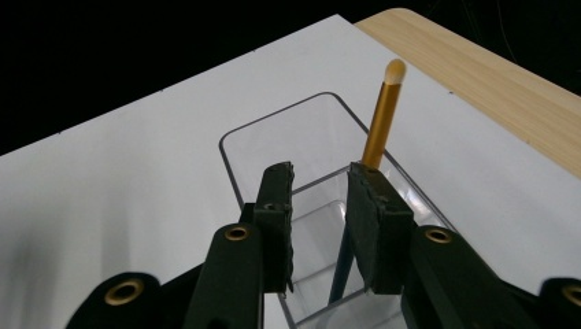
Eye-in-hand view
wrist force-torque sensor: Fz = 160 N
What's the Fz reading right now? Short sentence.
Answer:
Fz reads 160 N.
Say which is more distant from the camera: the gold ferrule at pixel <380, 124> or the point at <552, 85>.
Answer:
point at <552, 85>
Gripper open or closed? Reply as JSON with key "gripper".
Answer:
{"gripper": "open"}
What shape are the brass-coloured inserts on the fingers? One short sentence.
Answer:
They are round rings.
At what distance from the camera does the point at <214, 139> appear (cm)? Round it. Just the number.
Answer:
29
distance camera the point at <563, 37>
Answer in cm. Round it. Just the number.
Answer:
96
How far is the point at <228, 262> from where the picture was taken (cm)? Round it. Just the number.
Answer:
6
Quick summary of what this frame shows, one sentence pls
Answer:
A black two-jaw gripper is over a clear plastic container with a slim brush-like stick in it, on a white surface.
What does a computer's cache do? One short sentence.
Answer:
It keeps frequently used data close at hand so it can be accessed faster.
